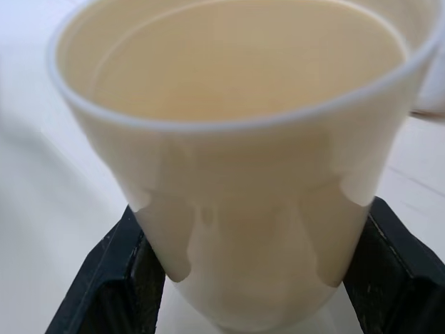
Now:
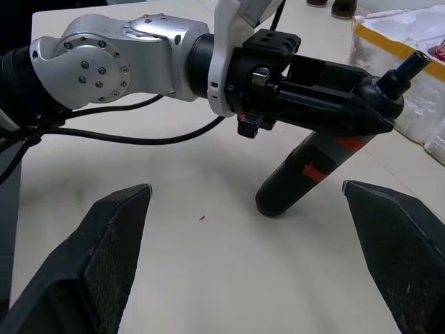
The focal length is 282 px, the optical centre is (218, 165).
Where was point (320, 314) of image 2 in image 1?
out of view
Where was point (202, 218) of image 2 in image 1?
out of view
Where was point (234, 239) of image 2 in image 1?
out of view
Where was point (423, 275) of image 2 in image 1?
on the gripper
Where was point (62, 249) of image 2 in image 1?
on the gripper
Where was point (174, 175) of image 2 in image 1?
out of view
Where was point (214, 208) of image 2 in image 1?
out of view
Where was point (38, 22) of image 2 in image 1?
out of view
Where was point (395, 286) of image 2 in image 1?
on the gripper
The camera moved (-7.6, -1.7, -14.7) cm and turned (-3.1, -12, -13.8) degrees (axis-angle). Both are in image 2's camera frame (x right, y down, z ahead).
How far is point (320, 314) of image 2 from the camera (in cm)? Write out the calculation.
In image 1: out of view, so can't triangulate
Depth ≈ 20.8 cm
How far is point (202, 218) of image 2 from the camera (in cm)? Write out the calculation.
In image 1: out of view, so can't triangulate
Depth ≈ 26.4 cm
